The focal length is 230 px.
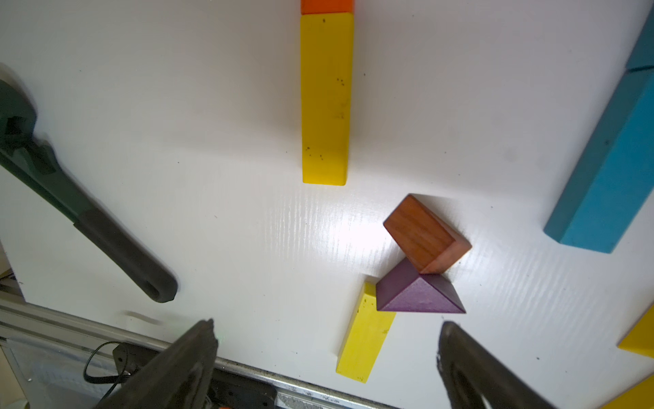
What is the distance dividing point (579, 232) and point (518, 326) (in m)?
0.08

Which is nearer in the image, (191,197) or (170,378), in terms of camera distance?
(170,378)

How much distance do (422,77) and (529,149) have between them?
7.7cm

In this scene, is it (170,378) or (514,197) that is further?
(514,197)

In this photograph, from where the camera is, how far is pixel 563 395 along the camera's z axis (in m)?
0.19

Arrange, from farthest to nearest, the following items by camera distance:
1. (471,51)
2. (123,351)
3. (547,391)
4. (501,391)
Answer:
(123,351) → (547,391) → (471,51) → (501,391)

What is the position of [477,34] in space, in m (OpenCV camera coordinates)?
(0.083, -0.088, 0.126)

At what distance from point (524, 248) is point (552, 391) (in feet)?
0.42

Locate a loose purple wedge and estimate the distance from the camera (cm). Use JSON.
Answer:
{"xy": [417, 295], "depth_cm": 15.2}

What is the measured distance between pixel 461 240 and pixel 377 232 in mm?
55

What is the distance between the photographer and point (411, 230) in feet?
0.50

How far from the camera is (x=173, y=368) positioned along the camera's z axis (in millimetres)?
71

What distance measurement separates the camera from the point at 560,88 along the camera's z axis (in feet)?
0.41

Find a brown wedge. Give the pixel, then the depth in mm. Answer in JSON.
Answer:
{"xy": [424, 238], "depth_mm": 148}

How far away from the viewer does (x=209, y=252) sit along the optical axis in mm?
208

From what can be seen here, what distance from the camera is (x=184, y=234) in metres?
0.21

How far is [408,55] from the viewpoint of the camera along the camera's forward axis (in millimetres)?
135

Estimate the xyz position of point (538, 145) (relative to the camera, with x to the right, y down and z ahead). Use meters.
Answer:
(0.127, -0.033, 0.137)

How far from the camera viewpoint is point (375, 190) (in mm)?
163
